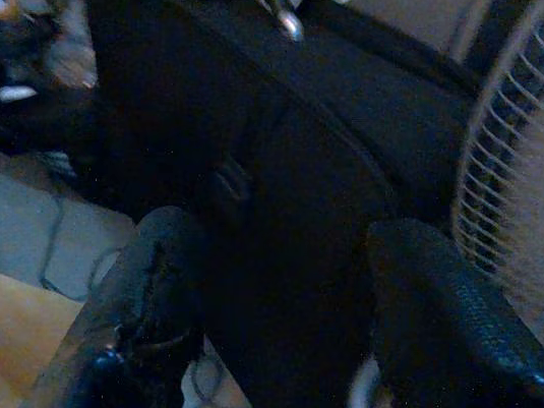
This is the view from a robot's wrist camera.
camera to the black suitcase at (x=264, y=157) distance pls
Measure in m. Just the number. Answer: 0.432
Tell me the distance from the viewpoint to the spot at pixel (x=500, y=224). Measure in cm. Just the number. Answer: 31.6
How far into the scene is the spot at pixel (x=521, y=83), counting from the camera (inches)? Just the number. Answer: 10.7
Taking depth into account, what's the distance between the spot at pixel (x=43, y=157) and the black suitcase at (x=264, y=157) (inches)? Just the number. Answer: 30.5
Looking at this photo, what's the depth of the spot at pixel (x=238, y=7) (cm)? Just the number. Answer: 51.7
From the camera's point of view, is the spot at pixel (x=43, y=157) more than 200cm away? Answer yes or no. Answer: No
